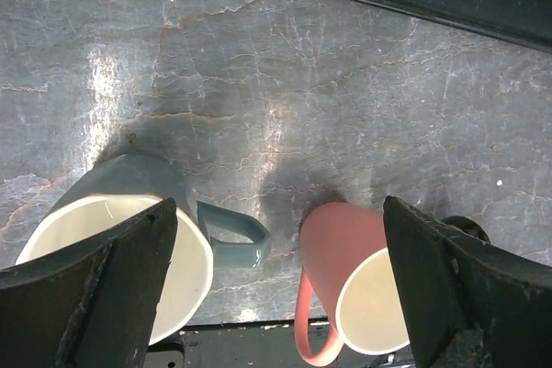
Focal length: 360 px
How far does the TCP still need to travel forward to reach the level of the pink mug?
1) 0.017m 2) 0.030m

1) 0.017m

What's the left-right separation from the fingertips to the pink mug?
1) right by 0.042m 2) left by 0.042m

1) right by 0.042m

